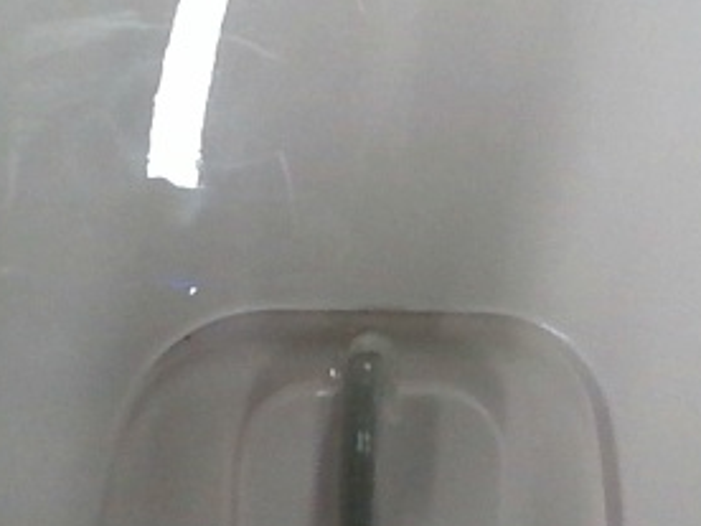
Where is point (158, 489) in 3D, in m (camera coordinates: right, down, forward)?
(-0.035, 0.042, 0.184)

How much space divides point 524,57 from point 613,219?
3.6 cm

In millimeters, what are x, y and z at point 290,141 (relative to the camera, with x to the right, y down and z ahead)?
(-10, -22, 177)

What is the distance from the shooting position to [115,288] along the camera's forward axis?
0.18 metres

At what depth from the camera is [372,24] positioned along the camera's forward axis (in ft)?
0.57

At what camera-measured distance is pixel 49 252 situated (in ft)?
0.58

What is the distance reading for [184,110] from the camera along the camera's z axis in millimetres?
175

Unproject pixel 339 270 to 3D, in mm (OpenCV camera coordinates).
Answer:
(-2, 1, 184)

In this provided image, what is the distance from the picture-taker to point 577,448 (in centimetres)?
19.0

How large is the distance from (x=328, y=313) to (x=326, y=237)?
0.047 feet

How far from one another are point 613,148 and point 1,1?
111mm

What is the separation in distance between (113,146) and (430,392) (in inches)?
2.88

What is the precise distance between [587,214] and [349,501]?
7.1 centimetres

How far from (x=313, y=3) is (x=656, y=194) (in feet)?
0.24

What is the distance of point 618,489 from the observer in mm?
190

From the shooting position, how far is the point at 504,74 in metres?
0.18

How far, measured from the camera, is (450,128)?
181 millimetres

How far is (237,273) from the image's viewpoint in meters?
0.18
